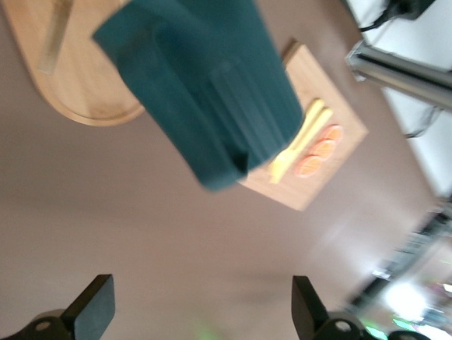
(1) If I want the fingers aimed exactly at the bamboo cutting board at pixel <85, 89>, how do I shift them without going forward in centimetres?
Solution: 14.2 to the left, 14.6 up
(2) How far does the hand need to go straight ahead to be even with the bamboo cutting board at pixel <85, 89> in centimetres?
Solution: 18.2
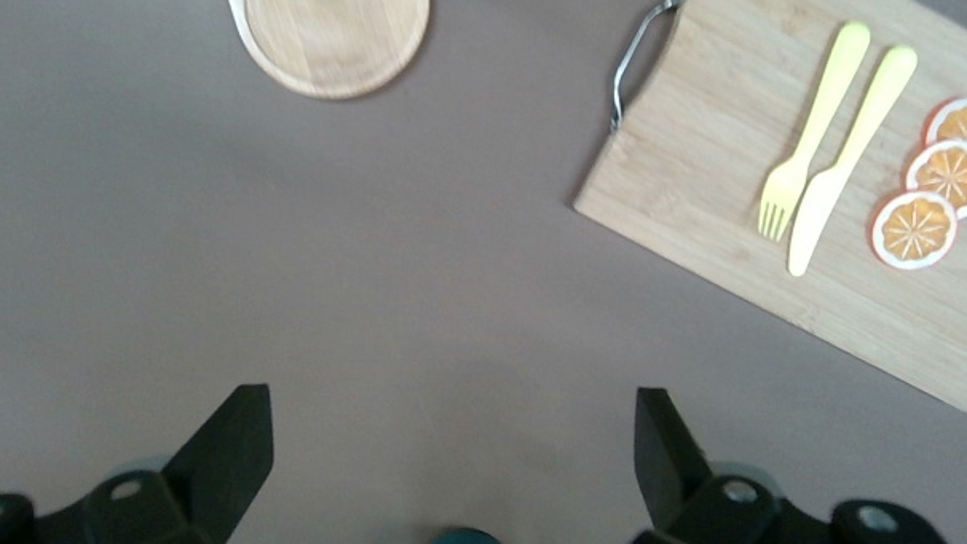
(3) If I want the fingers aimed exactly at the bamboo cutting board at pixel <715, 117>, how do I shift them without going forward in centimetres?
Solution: 16.6 to the right, 8.8 up
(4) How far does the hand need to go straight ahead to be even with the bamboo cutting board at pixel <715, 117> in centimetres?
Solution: 27.6
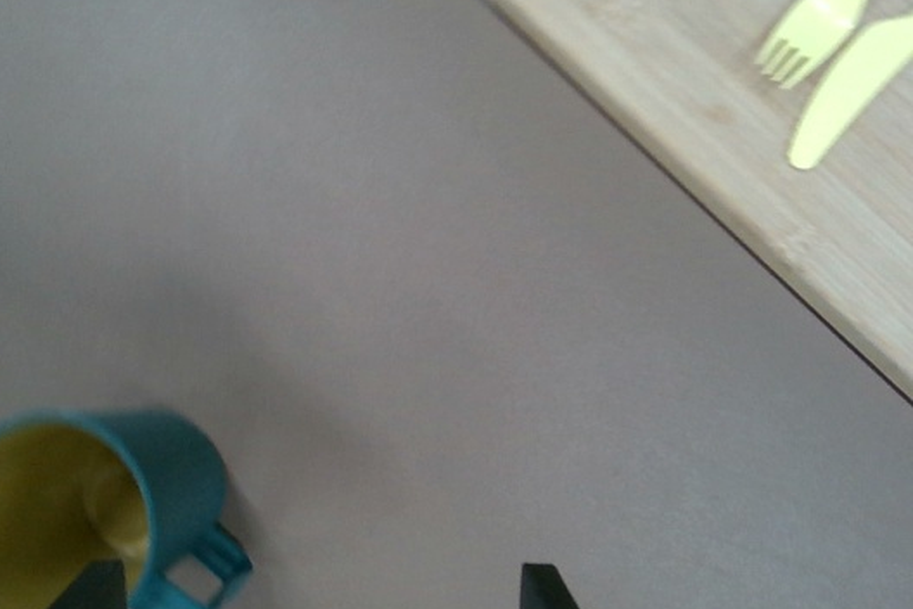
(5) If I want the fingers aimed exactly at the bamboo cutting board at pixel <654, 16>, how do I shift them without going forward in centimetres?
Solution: 14.4 to the right, 20.3 up
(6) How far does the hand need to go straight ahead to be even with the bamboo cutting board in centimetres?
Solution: 16.2
